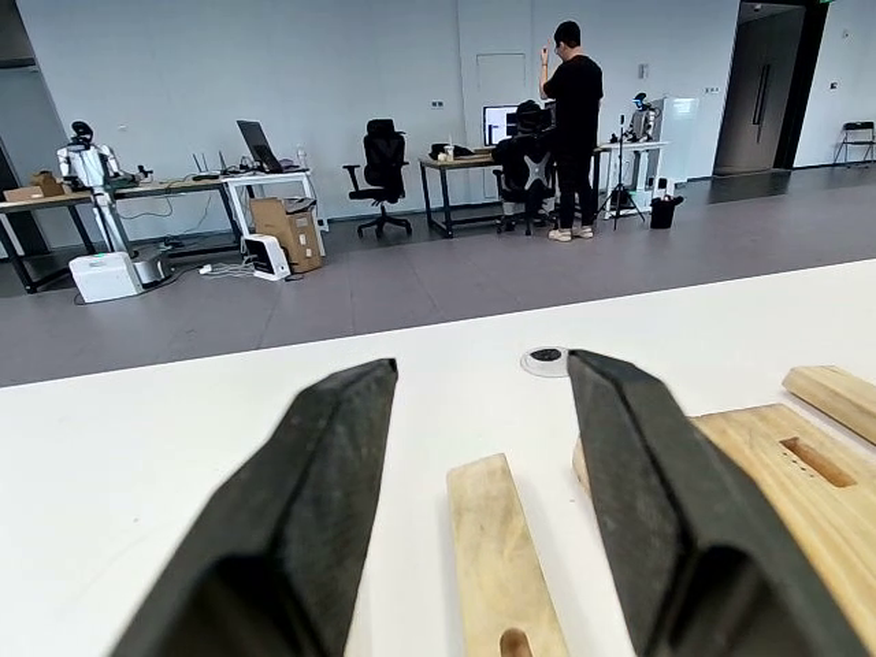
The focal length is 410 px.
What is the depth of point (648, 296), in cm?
50.0
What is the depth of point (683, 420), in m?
0.07
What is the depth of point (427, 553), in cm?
21.3
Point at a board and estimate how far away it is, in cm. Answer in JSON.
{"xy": [500, 578], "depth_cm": 17.4}
